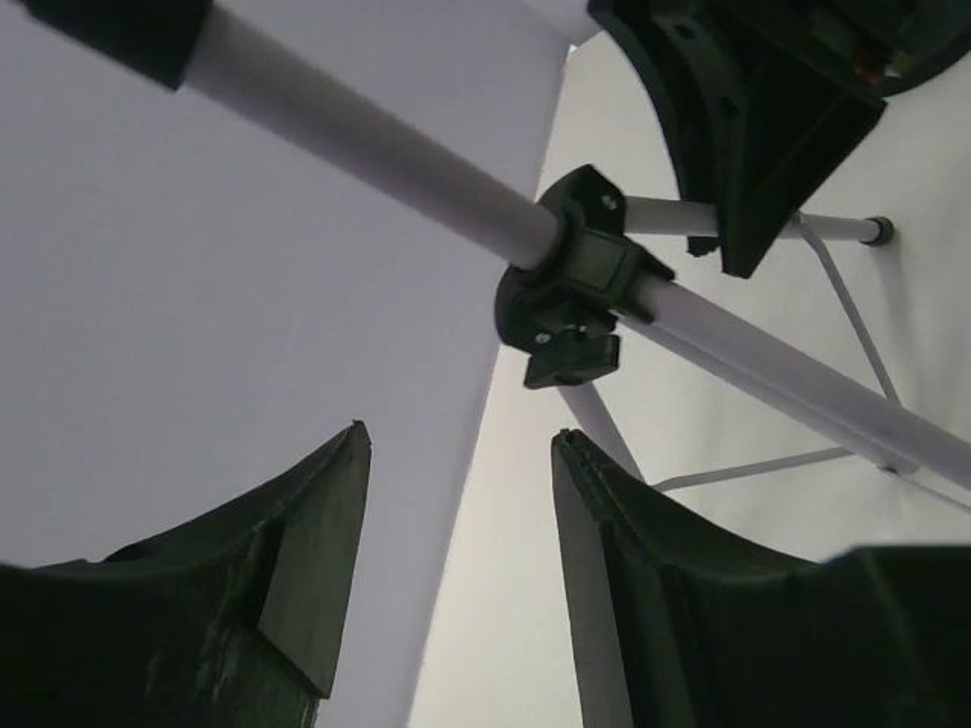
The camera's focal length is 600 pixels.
the slanting tripod leg at x=868, y=342 sideways distance from gripper (centimetres): 24.5 to the right
